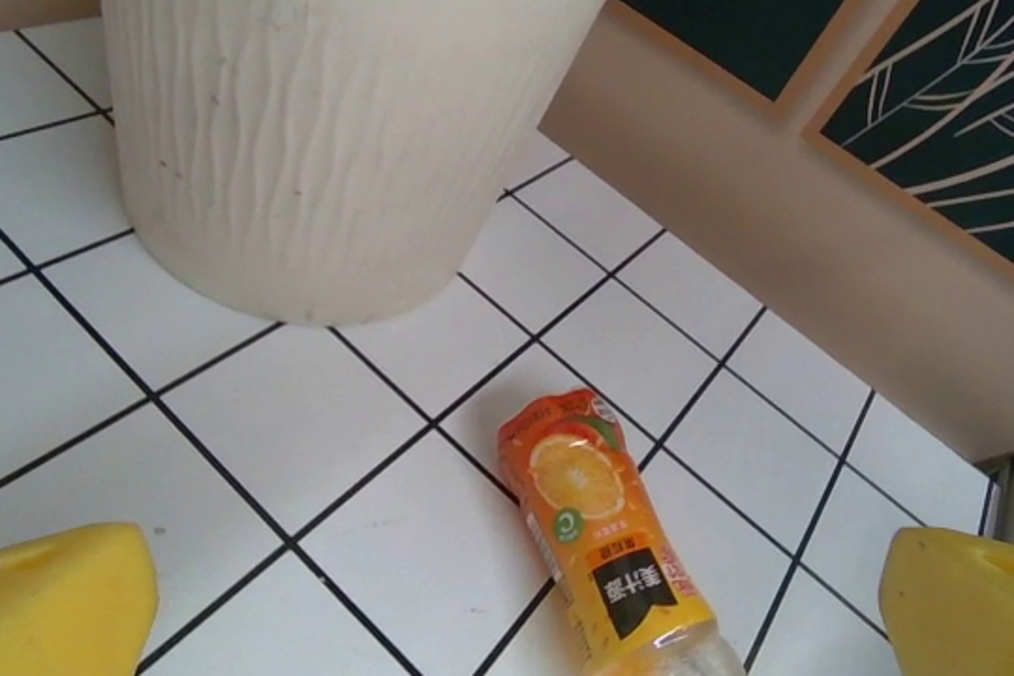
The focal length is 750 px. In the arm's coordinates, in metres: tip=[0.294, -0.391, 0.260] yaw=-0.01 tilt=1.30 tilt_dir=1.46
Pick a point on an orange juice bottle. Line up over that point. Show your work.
Orange juice bottle: pixel (658, 658)
Where the gripper would land: below the picture
Offset right in the picture: about 0.135 m
Offset up in the picture: about 0.074 m
Picture right, in the arm's axes = (cos(yaw), sin(yaw)) = (cos(-0.01), sin(-0.01)) = (1.000, -0.010)
Picture up, in the arm's axes = (-sin(yaw), cos(yaw)) = (0.010, 1.000)
Move = offset right * picture right + offset up * picture up = 0.135 * (1.000, -0.010) + 0.074 * (0.010, 1.000) = (0.136, 0.073) m
Target = tip + move = (0.294, -0.391) + (0.136, 0.073) = (0.430, -0.318) m
Length of the move = sqrt(0.136^2 + 0.073^2) = 0.154 m
Lined up to begin with (within 0.02 m)? 0.154 >= 0.02, so no
